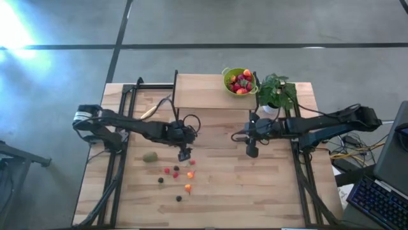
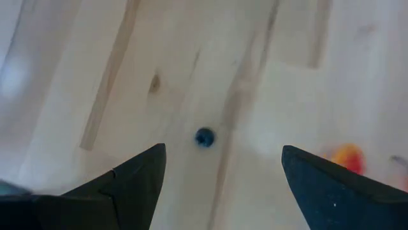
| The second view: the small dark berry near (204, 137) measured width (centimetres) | 1.5 |
